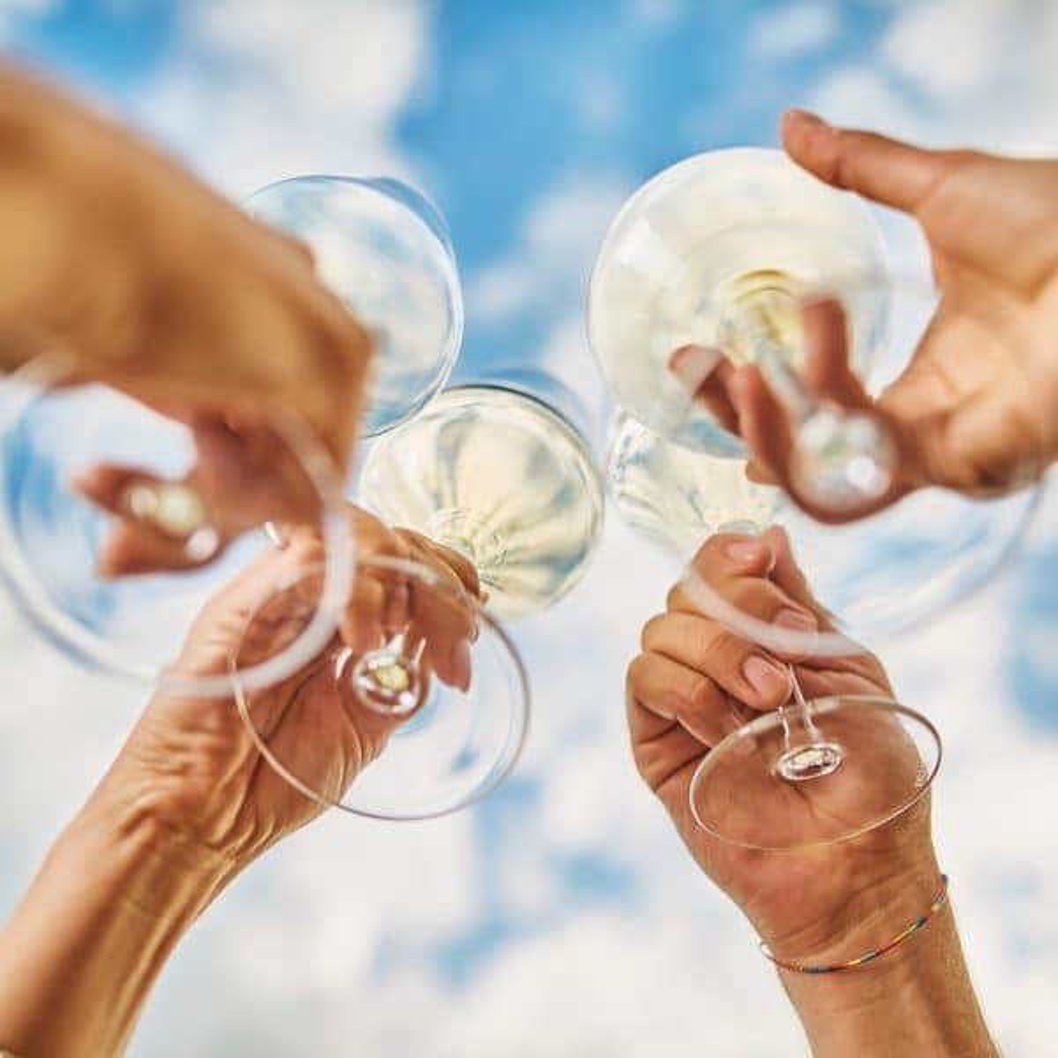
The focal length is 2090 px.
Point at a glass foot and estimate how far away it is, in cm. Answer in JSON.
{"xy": [815, 774], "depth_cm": 59.8}
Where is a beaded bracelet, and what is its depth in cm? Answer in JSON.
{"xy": [871, 953], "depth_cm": 65.9}
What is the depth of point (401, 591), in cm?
53.2
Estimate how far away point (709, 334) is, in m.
0.54
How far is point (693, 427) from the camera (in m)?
0.52
